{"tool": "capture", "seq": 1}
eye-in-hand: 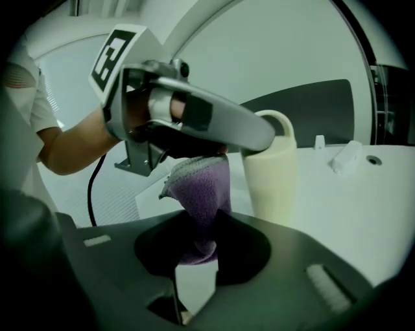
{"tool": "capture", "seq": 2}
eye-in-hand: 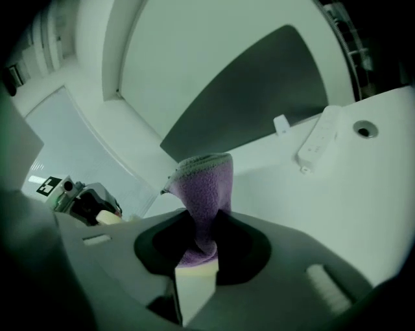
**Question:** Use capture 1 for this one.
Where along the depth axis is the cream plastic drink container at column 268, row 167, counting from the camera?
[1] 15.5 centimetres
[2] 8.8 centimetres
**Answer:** 2

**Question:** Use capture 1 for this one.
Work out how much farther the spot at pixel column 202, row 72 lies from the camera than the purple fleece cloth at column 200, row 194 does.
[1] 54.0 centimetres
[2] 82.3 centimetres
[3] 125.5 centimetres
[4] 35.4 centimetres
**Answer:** 1

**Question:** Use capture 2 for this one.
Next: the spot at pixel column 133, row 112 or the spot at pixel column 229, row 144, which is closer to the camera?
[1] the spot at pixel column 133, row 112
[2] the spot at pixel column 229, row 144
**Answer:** 2

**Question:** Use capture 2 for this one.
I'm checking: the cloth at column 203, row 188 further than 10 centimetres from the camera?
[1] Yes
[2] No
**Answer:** 2

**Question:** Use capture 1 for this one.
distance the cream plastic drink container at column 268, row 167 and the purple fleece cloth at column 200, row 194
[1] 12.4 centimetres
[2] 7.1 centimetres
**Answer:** 2

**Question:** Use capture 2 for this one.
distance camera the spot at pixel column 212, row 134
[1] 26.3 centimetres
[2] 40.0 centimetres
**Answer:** 2

